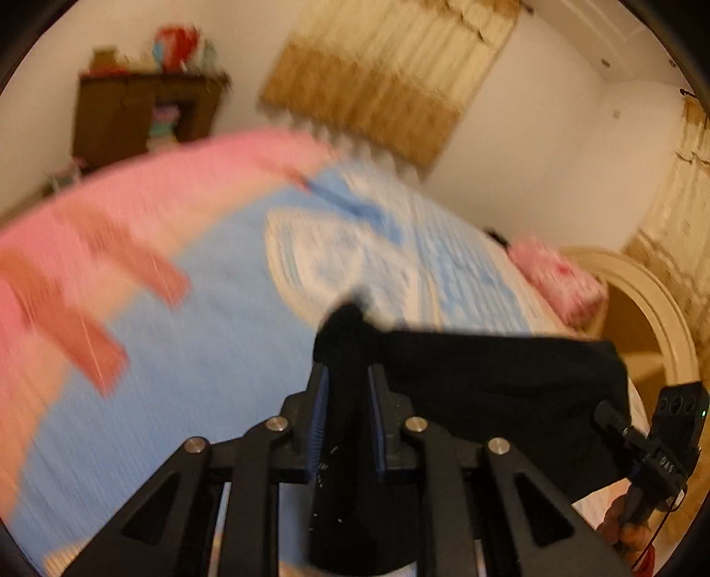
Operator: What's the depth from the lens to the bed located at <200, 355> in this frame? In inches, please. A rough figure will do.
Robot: I'd estimate 8 inches.
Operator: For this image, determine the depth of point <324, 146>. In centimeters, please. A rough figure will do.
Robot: Maybe 112 centimeters.
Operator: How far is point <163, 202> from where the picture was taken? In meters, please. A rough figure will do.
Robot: I'd say 0.30 meters.
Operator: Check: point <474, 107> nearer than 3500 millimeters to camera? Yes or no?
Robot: Yes.
